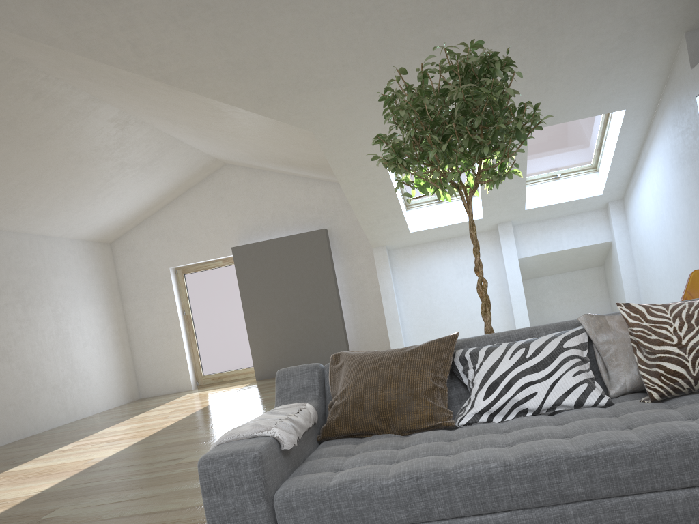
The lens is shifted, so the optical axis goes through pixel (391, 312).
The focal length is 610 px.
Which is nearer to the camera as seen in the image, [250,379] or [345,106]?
[345,106]

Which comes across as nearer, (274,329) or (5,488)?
(5,488)

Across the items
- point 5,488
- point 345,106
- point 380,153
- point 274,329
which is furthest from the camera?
point 274,329

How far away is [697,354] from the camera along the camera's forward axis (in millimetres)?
1949

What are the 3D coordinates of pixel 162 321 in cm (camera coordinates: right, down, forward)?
(-397, 16, 1052)

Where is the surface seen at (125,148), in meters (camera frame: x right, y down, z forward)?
(-3.51, -2.16, 7.98)

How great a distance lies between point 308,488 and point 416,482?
0.32 m

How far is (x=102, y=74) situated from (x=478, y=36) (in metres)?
3.43

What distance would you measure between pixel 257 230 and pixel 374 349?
2.83 meters

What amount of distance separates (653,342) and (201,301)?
9.59m

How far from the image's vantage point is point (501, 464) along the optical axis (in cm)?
167

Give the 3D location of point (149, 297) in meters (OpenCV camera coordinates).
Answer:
(-4.20, -0.26, 10.54)

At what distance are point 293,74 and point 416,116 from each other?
128 inches

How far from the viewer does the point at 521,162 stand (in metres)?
7.31

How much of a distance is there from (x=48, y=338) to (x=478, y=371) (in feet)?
27.1

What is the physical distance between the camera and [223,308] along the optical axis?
10.6 m

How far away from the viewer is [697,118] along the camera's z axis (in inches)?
223

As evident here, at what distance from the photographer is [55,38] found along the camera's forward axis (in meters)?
4.83

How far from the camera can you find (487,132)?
2.64 metres

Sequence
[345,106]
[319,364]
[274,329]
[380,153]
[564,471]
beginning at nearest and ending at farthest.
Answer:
1. [564,471]
2. [319,364]
3. [345,106]
4. [380,153]
5. [274,329]

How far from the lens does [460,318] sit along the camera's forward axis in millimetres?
9011

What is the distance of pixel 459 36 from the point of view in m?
5.32

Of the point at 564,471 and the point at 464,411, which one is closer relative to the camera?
the point at 564,471
